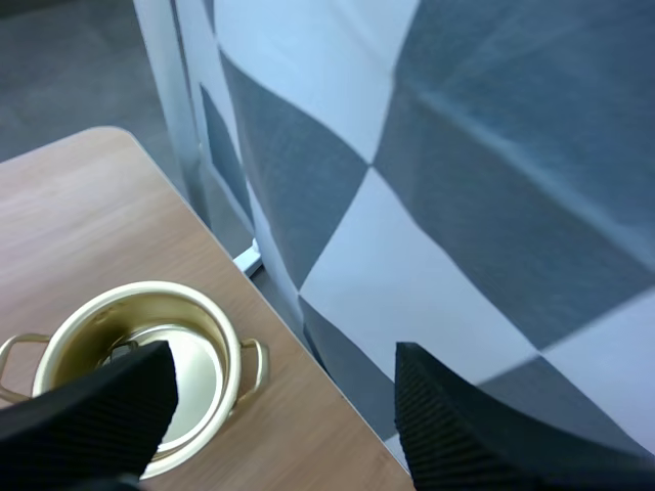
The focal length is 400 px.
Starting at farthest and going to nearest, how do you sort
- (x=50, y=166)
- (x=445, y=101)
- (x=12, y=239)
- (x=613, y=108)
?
(x=50, y=166)
(x=12, y=239)
(x=445, y=101)
(x=613, y=108)

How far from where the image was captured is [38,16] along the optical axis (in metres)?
1.644

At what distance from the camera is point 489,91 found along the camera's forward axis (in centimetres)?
17.3

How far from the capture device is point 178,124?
580 millimetres

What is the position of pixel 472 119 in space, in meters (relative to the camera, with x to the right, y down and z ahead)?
(0.067, -0.061, 0.186)

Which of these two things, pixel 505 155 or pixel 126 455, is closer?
pixel 126 455

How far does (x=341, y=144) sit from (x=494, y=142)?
0.370ft

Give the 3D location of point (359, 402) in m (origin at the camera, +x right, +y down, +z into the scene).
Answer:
(0.030, 0.155, 0.400)

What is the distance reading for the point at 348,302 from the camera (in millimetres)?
345

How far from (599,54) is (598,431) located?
0.188 meters

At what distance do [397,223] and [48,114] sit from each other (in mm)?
1651

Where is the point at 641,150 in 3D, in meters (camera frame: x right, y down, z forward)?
(0.111, -0.035, 0.140)

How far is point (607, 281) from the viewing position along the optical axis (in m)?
0.171

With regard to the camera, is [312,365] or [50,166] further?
[50,166]

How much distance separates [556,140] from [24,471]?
0.190 metres

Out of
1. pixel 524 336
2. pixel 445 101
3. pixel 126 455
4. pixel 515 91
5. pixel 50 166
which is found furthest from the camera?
pixel 50 166

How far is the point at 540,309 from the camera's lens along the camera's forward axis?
20.5 centimetres

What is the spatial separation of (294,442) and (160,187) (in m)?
0.318

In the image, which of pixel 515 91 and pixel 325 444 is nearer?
pixel 515 91

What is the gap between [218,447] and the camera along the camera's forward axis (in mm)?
372

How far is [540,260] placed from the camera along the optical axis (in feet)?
0.630

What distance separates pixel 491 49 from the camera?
164mm
